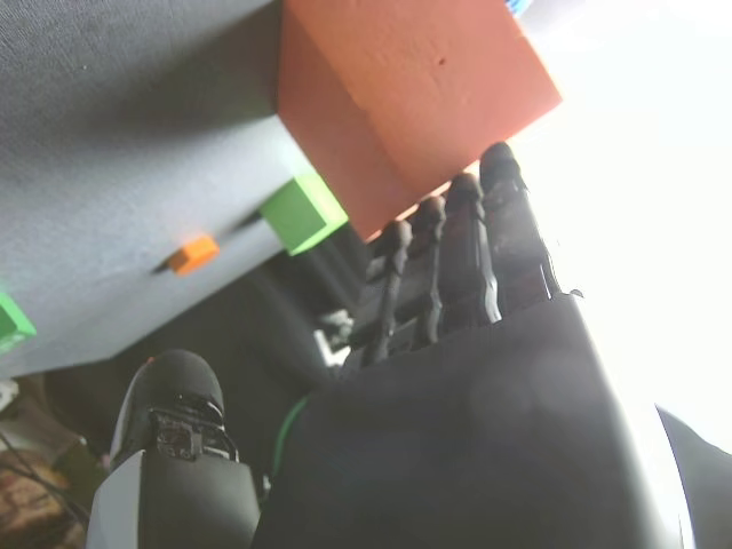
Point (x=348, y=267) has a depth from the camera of 38.2 inches.
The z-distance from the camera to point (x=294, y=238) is 16.7 inches.
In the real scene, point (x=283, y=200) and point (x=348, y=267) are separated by 22.0 inches, point to point.
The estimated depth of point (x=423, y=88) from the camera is 6.7 inches.
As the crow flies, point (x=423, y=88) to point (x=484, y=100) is 1.2 inches.
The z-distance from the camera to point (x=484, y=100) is 7.0 inches.
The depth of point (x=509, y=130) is 7.0 inches.
